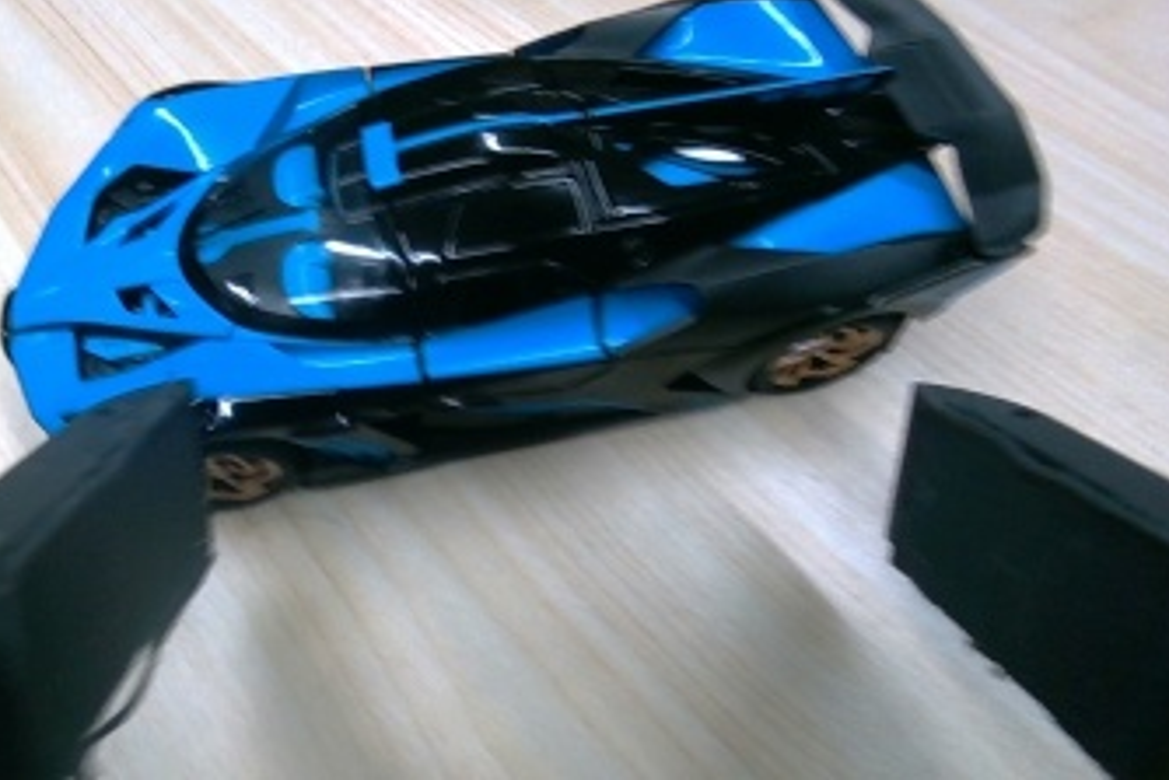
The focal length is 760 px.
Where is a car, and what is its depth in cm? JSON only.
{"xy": [470, 253], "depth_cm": 8.8}
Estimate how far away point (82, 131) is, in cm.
15.8
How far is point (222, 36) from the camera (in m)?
0.171
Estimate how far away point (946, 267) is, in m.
0.091
